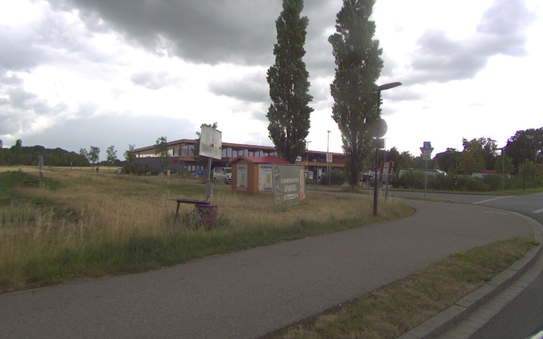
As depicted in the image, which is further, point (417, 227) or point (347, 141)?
point (347, 141)

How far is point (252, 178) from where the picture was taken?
21.9 meters

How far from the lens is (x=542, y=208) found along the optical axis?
48.2 ft

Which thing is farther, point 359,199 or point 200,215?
point 359,199

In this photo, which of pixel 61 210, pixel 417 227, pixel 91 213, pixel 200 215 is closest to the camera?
pixel 200 215

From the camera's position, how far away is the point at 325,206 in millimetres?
14601

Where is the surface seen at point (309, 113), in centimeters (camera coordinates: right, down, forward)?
(331, -470, 3044)

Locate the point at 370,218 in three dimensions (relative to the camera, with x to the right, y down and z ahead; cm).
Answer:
(296, 142, 1043)

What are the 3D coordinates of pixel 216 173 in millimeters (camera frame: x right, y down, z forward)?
(-7112, 474, 43557)

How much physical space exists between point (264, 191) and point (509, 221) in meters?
13.4

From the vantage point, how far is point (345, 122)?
959 inches

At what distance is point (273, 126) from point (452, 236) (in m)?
23.5

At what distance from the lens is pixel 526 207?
51.1 feet

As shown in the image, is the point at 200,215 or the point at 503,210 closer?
the point at 200,215

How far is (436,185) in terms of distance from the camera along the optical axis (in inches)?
1318

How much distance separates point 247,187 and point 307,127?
1036 centimetres

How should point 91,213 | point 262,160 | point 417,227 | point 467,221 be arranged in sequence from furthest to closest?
point 262,160, point 91,213, point 467,221, point 417,227

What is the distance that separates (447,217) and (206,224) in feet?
27.4

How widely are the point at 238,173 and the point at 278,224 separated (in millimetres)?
14801

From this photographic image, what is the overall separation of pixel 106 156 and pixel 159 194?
57658 mm

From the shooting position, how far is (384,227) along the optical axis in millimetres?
9216

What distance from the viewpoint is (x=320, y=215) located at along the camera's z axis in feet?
36.8

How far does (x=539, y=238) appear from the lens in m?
7.69
